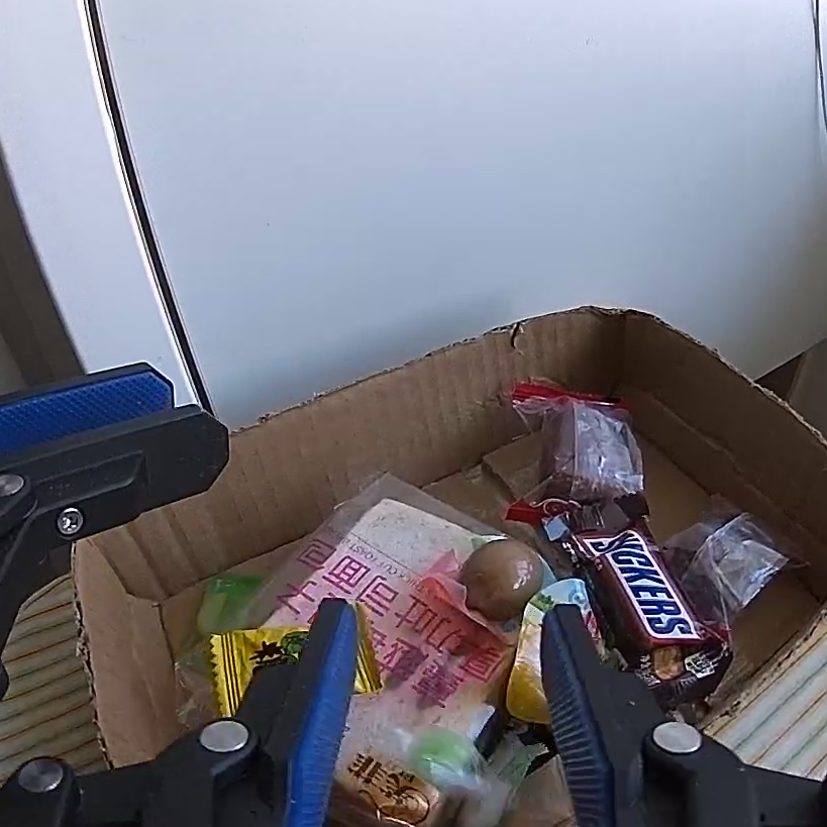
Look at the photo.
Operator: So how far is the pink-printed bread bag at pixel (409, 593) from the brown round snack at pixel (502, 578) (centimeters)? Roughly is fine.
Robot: 3 cm
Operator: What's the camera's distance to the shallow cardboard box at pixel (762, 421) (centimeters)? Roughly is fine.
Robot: 23 cm
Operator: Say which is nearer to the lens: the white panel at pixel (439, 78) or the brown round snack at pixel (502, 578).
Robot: The brown round snack
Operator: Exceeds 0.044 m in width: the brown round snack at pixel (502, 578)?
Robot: Nope
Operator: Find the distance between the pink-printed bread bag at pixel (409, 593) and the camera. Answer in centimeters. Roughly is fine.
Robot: 19 cm
